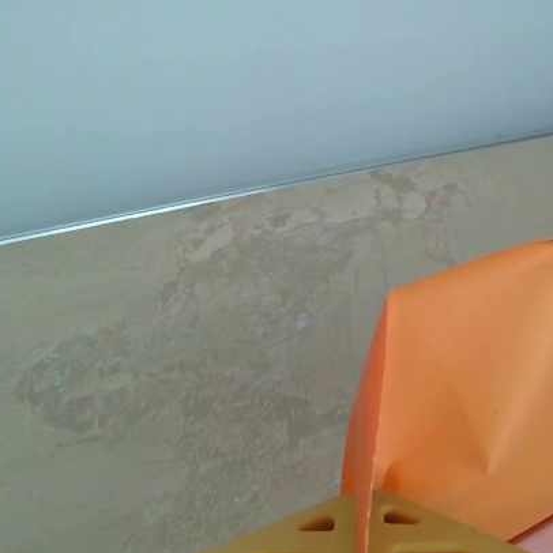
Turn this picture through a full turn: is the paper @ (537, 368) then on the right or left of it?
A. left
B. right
B
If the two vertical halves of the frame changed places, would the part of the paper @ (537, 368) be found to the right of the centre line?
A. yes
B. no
B
